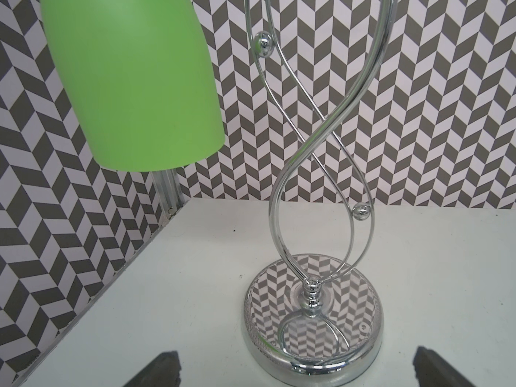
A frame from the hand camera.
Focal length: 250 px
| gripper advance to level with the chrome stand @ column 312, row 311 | 12 centimeters. |
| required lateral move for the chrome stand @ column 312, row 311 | Right. |
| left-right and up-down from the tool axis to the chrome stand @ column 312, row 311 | Right 3 centimeters; down 11 centimeters. |
